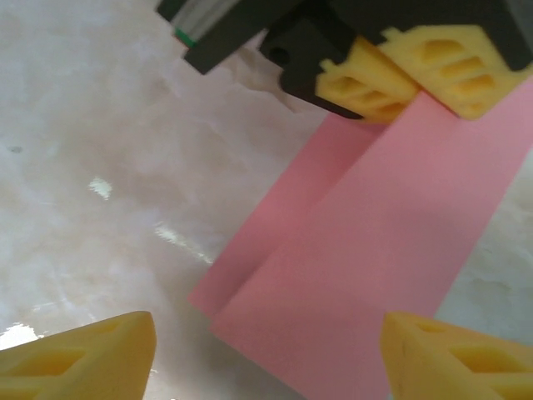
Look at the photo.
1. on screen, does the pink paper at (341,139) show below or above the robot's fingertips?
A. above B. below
A
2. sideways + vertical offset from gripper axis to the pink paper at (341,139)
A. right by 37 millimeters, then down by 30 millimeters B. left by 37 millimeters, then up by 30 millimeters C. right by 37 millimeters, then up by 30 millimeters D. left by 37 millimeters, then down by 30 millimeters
C
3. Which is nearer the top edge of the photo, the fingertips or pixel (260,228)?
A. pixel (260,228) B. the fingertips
A
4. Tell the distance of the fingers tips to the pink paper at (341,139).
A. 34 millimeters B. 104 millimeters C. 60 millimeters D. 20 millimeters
B
